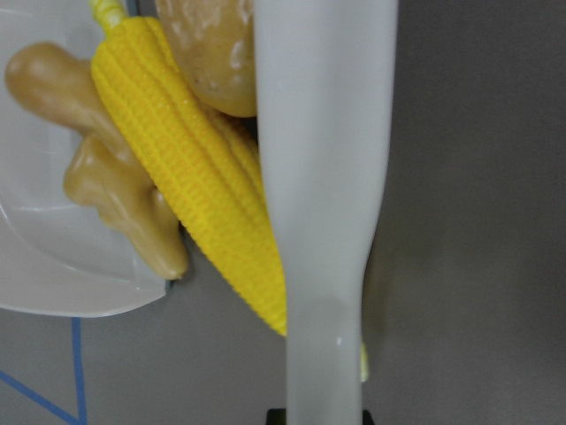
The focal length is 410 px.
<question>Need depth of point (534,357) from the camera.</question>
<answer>159 mm</answer>
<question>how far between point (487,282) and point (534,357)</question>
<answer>34 mm</answer>
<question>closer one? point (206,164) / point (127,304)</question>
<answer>Point (206,164)</answer>
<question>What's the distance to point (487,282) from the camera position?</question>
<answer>161 mm</answer>
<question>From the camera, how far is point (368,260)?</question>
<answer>184 mm</answer>
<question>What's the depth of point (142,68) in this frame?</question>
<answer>172 mm</answer>
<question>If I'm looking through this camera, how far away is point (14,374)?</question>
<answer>363 mm</answer>
